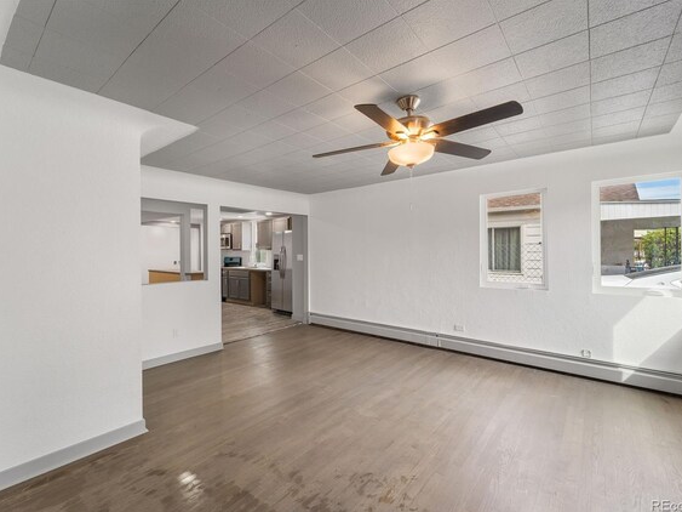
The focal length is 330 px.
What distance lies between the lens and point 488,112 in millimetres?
1918

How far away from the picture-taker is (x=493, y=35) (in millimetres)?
1691

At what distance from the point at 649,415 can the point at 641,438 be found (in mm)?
512

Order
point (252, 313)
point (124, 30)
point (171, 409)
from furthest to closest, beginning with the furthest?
point (252, 313) > point (171, 409) > point (124, 30)

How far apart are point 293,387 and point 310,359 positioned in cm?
89

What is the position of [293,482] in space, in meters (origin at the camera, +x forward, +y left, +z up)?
(2.05, 0.30, -1.41)

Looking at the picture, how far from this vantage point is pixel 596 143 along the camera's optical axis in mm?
3374

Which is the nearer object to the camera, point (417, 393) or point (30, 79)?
point (30, 79)

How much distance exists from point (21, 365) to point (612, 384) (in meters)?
5.17

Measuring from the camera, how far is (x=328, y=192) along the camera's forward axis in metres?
6.11

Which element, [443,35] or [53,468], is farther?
[53,468]

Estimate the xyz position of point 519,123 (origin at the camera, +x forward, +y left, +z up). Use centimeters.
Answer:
(285, -154, 115)

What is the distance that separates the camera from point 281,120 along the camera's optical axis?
2.73 m

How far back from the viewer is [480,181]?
4.41m

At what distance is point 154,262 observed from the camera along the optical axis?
29.5 ft

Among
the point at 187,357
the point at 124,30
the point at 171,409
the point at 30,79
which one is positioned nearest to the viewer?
the point at 124,30

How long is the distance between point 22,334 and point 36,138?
130 centimetres

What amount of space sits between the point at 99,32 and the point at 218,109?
0.94 m

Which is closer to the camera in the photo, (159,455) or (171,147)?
(159,455)

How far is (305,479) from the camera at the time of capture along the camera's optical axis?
6.81ft

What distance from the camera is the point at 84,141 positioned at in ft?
7.93

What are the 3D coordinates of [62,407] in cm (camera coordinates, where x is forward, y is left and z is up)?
(228, 193, -105)

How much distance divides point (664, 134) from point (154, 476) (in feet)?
16.4
